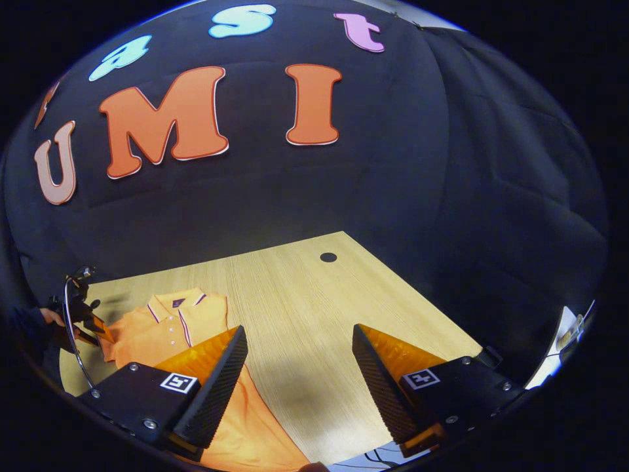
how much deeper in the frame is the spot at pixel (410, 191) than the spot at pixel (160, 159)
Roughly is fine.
29 cm
